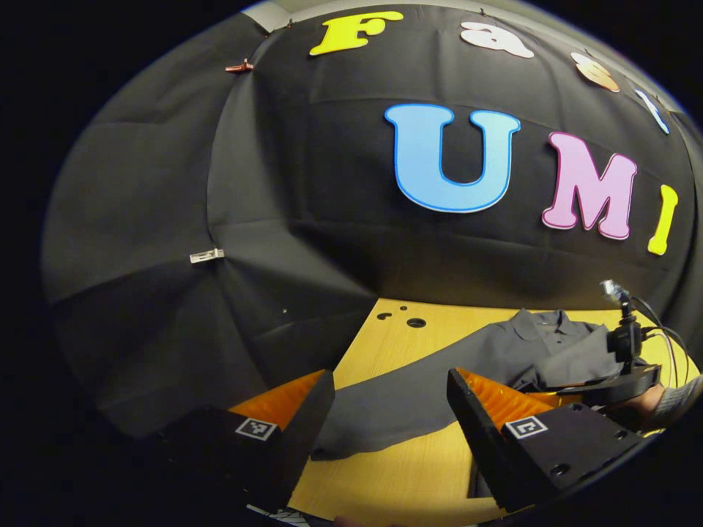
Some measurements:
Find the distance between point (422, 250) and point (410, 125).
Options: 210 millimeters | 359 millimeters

359 millimeters

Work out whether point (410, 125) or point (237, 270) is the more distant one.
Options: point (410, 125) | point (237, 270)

point (237, 270)

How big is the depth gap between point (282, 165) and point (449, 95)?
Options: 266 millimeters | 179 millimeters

179 millimeters

